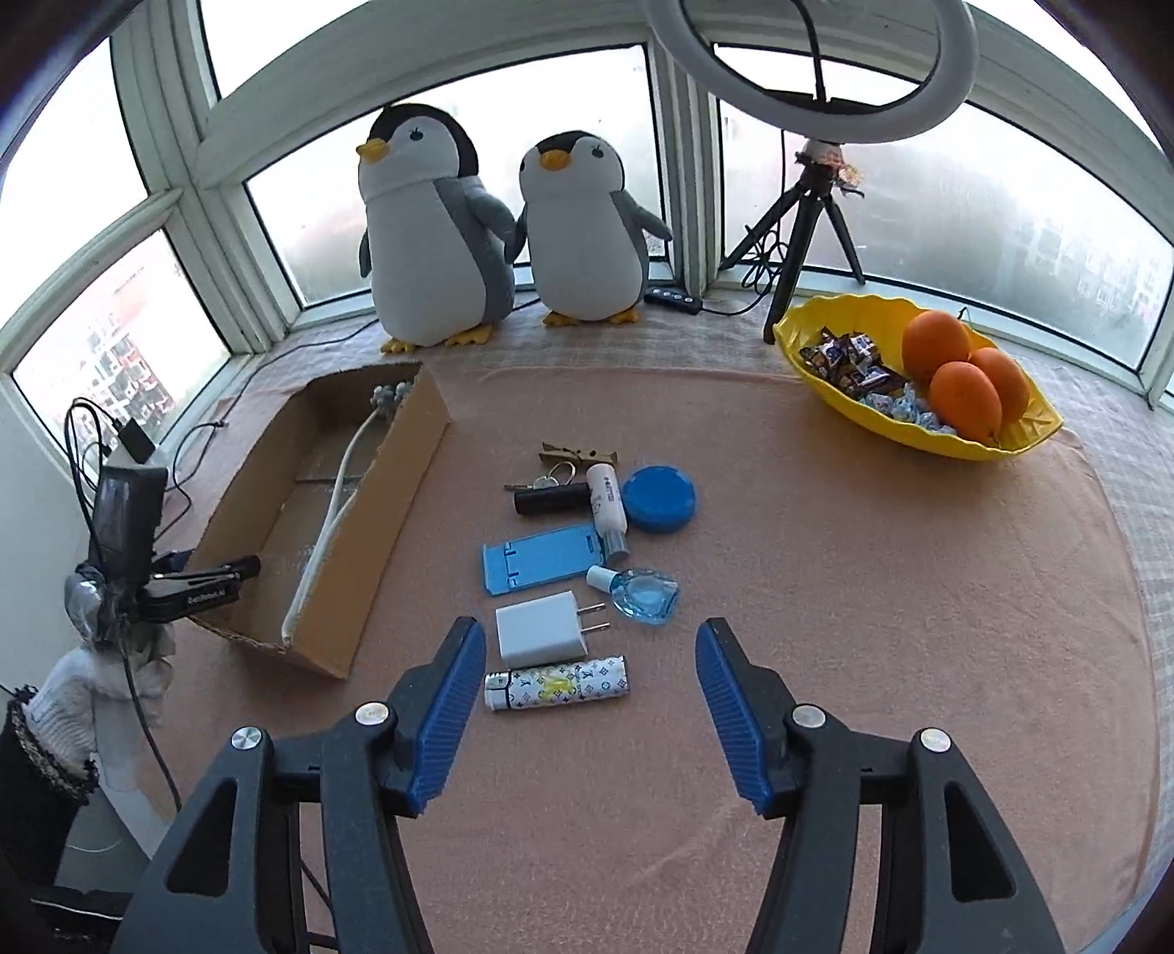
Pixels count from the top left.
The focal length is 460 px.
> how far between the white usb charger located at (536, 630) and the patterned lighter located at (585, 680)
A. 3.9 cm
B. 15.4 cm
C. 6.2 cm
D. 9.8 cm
A.
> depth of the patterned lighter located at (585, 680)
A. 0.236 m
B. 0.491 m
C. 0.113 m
A.
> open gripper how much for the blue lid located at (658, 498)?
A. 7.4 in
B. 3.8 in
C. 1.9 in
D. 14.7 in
C.
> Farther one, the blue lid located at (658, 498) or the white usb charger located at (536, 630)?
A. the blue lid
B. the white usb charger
A.
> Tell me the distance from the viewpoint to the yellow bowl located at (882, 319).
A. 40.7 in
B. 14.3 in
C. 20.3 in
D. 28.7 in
B.
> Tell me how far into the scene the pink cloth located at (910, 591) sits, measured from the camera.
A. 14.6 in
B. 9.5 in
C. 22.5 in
B.
